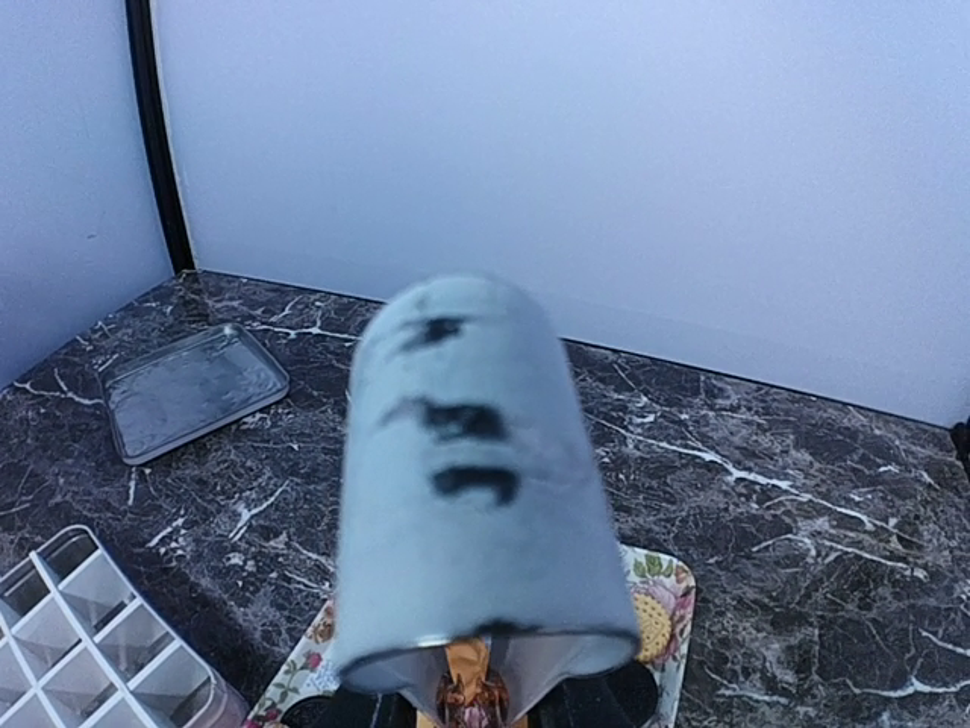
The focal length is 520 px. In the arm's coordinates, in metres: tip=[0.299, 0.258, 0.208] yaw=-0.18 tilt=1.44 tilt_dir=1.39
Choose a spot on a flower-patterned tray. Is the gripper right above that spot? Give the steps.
Flower-patterned tray: pixel (658, 575)
Going straight down, the gripper lands: below the image
Gap right in the image ≈ 0.124 m
Gap up in the image ≈ 0.134 m
Image right, in the arm's axes = (cos(yaw), sin(yaw)) = (cos(-0.18), sin(-0.18)) = (0.984, -0.179)
Image up, in the arm's axes = (-sin(yaw), cos(yaw)) = (0.179, 0.984)
Move = gap right × image right + gap up × image up = 0.124 × (0.984, -0.179) + 0.134 × (0.179, 0.984) = (0.146, 0.110) m
Target = tip + move = (0.299, 0.258) + (0.146, 0.110) = (0.445, 0.368) m
Distance to move = √(0.146² + 0.110²) = 0.183 m
Lined up (within 0.02 m)? 0.183 ≥ 0.02, so no
